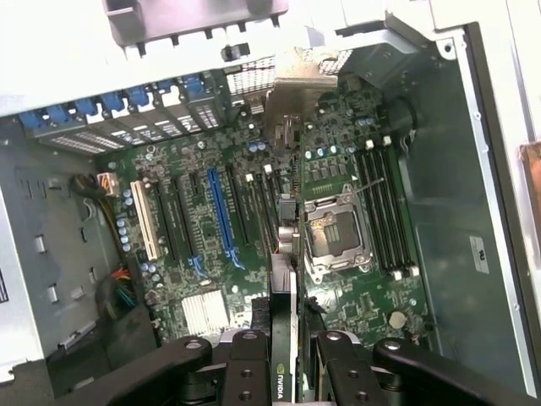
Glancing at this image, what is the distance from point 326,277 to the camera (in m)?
0.375

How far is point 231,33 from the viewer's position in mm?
387

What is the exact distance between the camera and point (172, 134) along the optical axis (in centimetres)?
35.0

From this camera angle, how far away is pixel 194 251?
0.367 m

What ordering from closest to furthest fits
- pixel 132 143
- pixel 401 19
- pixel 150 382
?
pixel 150 382
pixel 401 19
pixel 132 143

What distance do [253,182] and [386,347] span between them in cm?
28.0

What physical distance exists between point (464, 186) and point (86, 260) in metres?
0.331

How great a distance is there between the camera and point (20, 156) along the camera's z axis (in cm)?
24.6

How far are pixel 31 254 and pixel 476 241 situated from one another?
33.5 cm

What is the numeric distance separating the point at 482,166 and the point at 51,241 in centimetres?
32.7

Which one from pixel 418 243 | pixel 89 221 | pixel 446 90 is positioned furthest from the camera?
pixel 418 243

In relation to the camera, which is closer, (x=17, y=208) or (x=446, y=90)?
(x=17, y=208)

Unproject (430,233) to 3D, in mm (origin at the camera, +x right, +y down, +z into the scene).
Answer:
(166, 28, 341)

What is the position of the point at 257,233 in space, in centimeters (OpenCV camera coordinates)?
(-1.4, 2.9, 37.0)

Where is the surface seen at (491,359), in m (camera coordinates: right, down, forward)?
(0.185, 0.127, 0.275)

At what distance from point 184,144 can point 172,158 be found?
0.067 ft

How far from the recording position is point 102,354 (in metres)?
0.251

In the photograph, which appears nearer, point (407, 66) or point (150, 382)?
point (150, 382)

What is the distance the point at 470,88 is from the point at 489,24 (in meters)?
0.045

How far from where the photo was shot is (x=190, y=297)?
365 mm

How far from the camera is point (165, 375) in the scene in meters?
0.085

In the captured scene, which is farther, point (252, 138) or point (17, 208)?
point (252, 138)

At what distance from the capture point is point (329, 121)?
37.3 centimetres
